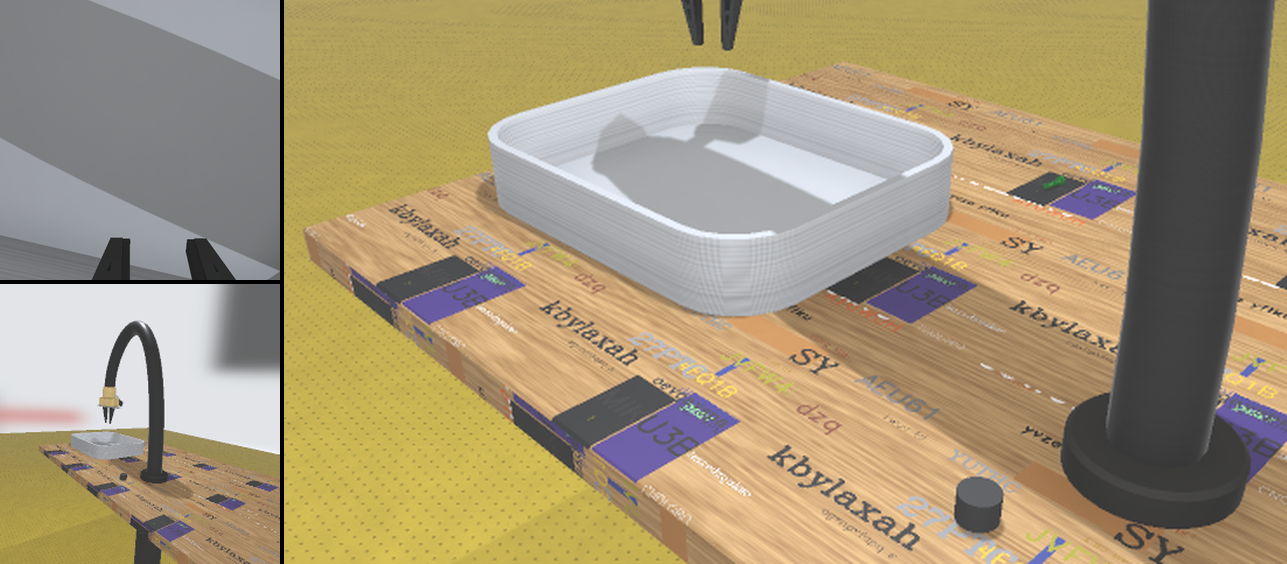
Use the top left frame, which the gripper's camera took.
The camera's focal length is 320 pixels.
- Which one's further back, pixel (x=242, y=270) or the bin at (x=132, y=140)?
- Pixel (x=242, y=270)
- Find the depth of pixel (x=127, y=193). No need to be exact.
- Roughly 0.24 metres
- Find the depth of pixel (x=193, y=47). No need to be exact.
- Roughly 0.20 metres
